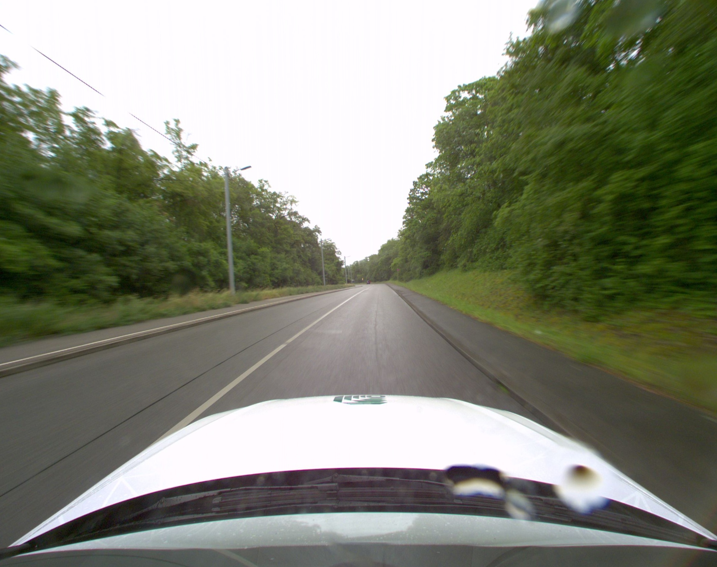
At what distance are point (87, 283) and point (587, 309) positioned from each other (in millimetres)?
15922

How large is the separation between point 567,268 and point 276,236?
49568mm

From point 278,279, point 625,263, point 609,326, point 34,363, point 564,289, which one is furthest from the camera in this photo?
point 278,279

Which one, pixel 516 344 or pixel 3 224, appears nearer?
pixel 516 344

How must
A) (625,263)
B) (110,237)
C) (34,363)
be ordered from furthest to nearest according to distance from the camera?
(110,237) → (625,263) → (34,363)

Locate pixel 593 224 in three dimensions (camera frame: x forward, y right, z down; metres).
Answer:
(8.74, 6.45, -1.62)

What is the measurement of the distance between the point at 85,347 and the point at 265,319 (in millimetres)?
5798

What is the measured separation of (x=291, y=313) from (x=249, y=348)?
6947 mm

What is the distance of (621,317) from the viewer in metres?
7.32

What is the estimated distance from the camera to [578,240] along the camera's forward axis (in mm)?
8704

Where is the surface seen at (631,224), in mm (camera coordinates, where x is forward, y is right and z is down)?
(7806, 6682, -1445)

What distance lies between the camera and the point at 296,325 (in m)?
9.98

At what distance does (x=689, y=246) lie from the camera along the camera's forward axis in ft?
20.9

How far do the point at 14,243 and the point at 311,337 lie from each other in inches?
371

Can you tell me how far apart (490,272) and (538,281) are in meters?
10.3

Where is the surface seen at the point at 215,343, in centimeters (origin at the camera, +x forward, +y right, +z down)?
(752, -340, 139)

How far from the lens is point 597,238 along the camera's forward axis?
27.9ft

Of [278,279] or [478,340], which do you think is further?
[278,279]

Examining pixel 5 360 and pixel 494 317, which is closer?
pixel 5 360

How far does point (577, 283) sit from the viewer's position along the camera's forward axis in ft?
28.7

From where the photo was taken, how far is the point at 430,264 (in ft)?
157

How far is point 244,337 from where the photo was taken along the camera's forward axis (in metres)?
8.24

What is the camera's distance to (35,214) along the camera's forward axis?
399 inches
